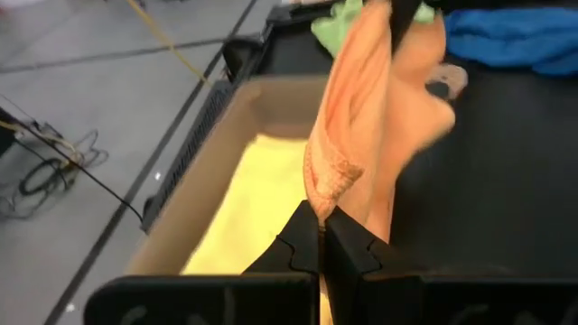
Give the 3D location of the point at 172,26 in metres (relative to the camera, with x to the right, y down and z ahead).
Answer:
(-1.274, -1.498, 3.126)

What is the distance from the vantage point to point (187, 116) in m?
2.015

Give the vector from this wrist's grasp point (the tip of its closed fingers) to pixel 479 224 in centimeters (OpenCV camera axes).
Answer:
(14.8, 3.0, 13.4)

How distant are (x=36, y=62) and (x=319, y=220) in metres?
4.676

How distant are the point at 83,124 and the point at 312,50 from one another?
2.455 meters

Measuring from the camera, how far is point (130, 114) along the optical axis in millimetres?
2218

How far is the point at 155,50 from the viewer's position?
285.4 cm

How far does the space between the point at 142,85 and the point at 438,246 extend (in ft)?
8.960

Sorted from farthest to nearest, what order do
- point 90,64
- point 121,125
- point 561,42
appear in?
1. point 90,64
2. point 121,125
3. point 561,42

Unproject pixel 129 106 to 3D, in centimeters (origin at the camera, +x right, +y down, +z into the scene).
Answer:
(-127.5, -46.2, 229.1)

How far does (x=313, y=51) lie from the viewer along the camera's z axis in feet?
1.584

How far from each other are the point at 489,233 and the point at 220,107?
33.71 inches

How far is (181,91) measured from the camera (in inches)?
88.34

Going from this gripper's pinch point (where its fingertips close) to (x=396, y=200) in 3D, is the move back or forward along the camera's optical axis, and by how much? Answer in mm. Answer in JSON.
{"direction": "forward", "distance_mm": 167}

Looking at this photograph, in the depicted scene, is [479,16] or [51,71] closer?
[479,16]

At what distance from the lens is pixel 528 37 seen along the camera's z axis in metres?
0.351

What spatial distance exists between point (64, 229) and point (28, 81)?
8.238 feet

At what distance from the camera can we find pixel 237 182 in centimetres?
31.4

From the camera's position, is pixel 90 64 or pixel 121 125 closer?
pixel 121 125

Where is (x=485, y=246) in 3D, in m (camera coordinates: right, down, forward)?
(0.155, 0.064, 0.231)

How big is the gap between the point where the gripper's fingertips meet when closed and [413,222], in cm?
18.1

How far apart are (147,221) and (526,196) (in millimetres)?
746

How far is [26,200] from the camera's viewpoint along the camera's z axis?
6.014 ft

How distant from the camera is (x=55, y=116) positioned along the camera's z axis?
246.5 cm

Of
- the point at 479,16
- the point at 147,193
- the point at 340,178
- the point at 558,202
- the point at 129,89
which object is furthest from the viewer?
the point at 129,89

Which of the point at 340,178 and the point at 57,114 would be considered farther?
the point at 57,114

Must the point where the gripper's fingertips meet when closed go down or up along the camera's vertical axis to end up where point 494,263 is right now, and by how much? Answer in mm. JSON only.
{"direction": "down", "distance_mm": 56}
